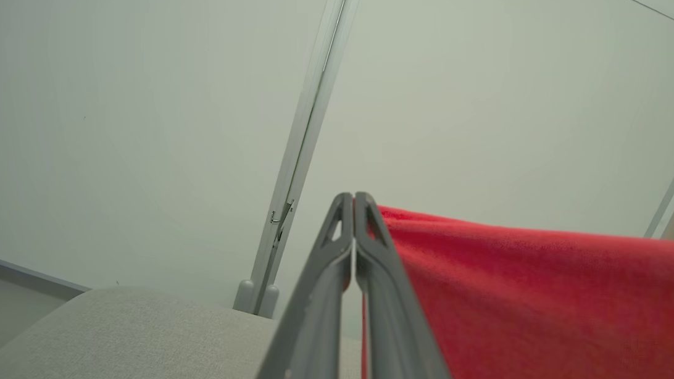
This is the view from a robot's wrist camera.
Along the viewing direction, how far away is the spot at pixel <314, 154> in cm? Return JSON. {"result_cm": 72.0}
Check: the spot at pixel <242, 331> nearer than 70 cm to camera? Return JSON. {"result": true}
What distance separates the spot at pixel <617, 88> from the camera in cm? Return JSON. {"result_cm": 66.9}
